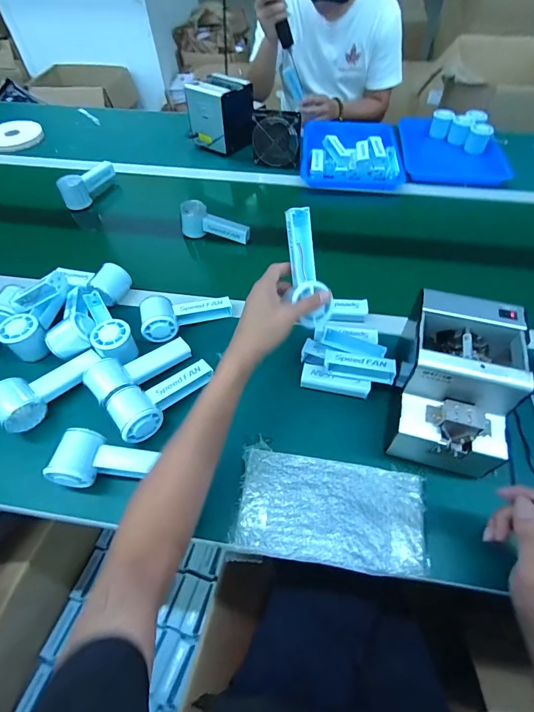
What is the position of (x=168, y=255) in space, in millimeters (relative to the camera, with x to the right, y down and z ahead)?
(-300, -307, 1102)

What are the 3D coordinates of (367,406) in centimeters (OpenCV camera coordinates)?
(15.1, 7.5, 53.8)

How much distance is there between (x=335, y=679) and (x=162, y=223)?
107.5 cm

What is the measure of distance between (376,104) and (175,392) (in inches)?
49.21

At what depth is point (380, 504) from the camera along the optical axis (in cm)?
45.5

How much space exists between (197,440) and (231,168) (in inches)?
31.85

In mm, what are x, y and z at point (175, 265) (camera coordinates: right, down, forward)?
(-283, -282, 1116)

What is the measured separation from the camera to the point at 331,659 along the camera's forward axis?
1.622ft

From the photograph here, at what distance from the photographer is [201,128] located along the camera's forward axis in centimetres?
95.2

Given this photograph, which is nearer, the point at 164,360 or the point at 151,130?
the point at 164,360

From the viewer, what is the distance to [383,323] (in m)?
0.590

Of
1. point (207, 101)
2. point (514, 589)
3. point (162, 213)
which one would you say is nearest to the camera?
point (514, 589)

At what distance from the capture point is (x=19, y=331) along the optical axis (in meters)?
0.578

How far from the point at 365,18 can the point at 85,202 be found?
0.961 metres

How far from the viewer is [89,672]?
9.34 inches

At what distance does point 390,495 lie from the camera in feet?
1.511

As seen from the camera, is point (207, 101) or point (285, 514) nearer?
point (285, 514)

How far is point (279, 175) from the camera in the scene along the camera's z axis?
35.50 inches

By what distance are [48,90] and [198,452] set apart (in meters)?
2.408

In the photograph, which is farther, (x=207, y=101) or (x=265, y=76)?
(x=265, y=76)

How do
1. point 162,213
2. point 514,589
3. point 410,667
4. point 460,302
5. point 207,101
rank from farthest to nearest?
1. point 162,213
2. point 207,101
3. point 410,667
4. point 460,302
5. point 514,589

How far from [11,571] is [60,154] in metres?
1.053

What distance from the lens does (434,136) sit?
101.0 centimetres
